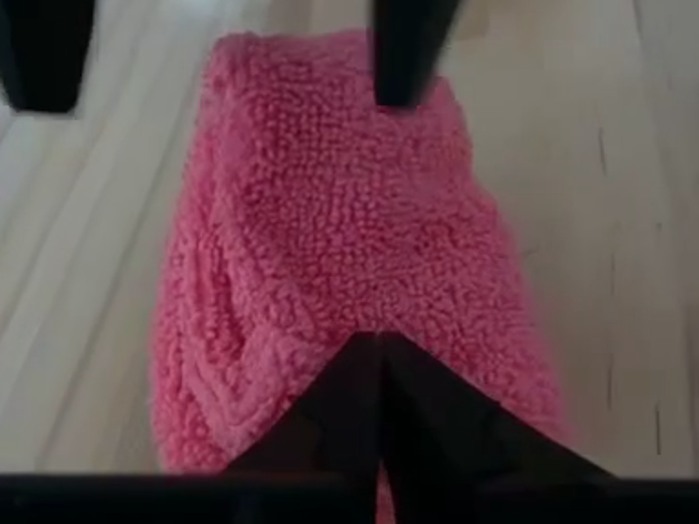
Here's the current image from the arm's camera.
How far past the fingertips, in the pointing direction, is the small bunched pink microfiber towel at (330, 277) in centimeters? 1.3 cm
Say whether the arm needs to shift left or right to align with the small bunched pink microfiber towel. left
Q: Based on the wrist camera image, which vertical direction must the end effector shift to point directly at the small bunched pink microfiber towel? up
